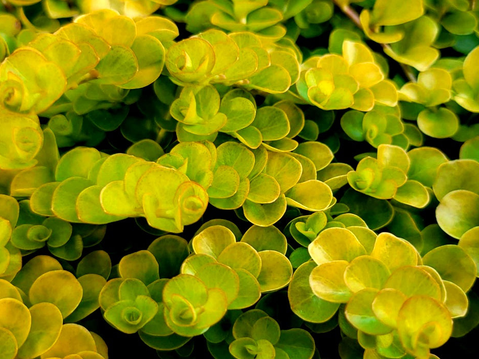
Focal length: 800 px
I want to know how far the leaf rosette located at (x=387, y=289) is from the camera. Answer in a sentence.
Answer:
Measured from the camera, the leaf rosette located at (x=387, y=289) is 193 mm away.
